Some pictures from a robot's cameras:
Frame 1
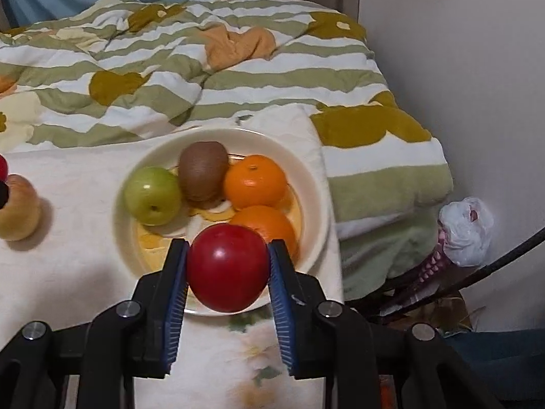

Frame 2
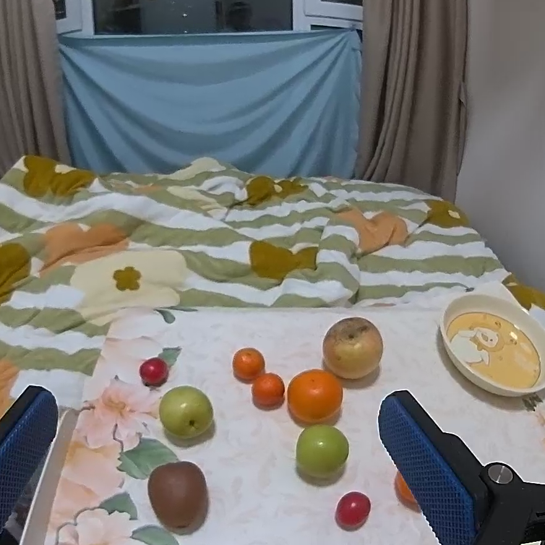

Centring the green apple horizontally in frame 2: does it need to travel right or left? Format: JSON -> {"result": "right"}
